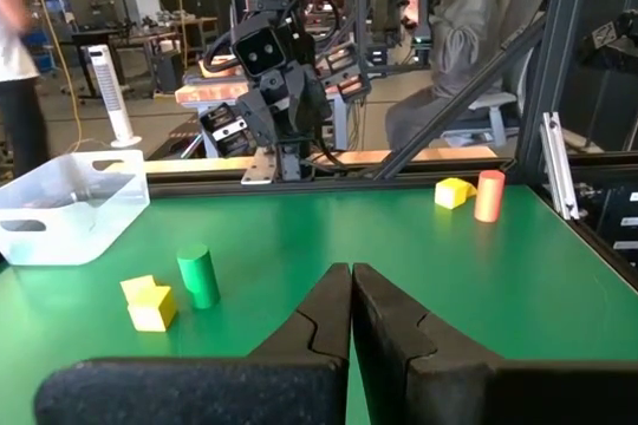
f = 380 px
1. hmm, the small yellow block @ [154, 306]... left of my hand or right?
left
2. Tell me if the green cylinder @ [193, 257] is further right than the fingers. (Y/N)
N
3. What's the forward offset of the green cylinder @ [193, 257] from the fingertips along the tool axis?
22.3 cm
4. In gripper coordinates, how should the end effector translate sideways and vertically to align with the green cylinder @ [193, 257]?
12.7 cm left; 10.2 cm down
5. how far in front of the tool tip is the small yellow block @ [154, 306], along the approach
19.9 cm
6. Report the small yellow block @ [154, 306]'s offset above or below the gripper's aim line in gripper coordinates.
13.9 cm down
